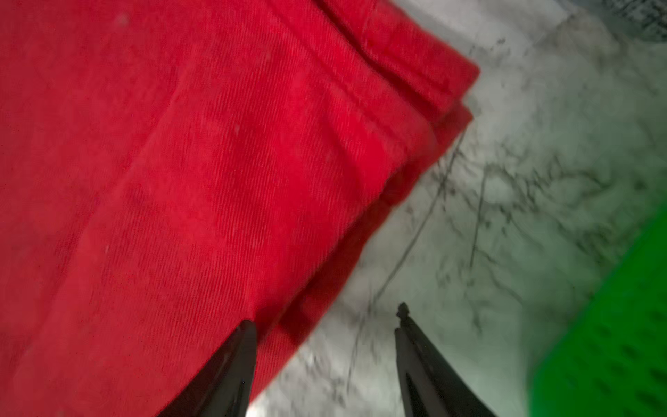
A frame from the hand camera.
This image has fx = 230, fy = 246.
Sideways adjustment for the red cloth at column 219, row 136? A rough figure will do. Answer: 5 centimetres left
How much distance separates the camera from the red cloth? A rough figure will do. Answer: roughly 11 centimetres
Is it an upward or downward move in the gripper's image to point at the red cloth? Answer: up
